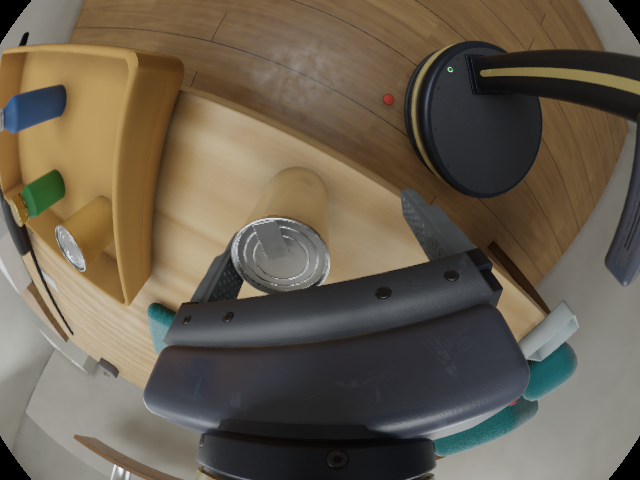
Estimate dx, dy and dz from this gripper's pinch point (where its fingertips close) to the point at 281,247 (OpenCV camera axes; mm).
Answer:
(-23, 17, -34)

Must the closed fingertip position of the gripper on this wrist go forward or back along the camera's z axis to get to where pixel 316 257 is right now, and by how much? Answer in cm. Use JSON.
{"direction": "back", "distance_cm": 2.8}

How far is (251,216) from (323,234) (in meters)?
0.04

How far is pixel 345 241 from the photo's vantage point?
0.776 feet

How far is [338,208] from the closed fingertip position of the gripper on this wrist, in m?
0.07

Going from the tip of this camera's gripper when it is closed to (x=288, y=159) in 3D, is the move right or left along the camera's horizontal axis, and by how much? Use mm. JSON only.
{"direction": "left", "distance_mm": 30}

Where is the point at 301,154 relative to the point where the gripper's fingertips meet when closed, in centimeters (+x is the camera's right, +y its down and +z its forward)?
(-1.8, -6.2, 3.2)

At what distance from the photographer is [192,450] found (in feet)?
3.28

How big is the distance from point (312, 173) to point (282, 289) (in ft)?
0.34

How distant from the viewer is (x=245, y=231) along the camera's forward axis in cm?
11.9

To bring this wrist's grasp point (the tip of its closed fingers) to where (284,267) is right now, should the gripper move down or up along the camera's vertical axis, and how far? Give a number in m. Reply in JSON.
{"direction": "down", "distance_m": 0.029}

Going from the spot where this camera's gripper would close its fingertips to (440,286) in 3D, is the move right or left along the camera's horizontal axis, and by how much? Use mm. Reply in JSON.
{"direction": "right", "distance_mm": 31}

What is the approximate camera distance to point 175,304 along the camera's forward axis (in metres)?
0.31

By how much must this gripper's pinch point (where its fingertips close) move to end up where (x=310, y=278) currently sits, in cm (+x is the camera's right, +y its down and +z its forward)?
(-0.8, 3.6, -1.9)

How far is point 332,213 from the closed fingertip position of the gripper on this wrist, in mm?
66

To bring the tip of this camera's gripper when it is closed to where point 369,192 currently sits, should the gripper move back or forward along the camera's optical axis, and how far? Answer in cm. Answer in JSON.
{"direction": "forward", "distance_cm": 5.0}

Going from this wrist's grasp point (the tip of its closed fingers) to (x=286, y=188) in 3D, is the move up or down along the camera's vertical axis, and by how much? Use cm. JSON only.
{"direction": "up", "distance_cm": 2.2}

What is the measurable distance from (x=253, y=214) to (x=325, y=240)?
44 millimetres

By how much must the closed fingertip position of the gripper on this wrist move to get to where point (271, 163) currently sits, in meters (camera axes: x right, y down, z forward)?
(-0.045, -0.056, 0.036)

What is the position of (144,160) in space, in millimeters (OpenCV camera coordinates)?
(-159, -72, 153)
